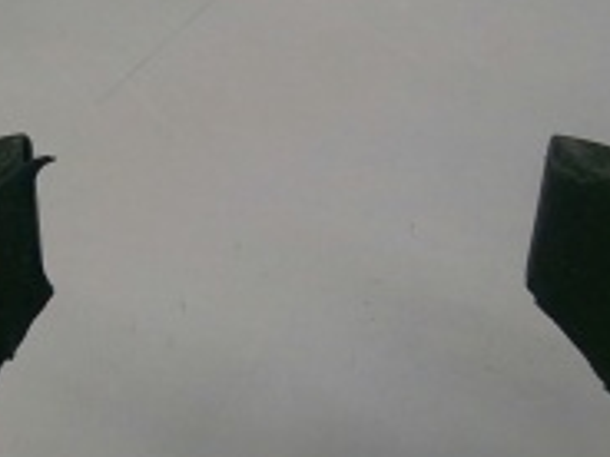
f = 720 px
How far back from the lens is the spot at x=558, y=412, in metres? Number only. 0.156
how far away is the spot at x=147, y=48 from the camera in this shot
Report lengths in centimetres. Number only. 25.9
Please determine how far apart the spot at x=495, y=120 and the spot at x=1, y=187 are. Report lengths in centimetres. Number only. 16.9
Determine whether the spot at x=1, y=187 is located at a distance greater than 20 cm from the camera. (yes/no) No
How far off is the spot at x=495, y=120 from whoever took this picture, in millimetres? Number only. 221
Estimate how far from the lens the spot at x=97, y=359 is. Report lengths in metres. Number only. 0.167
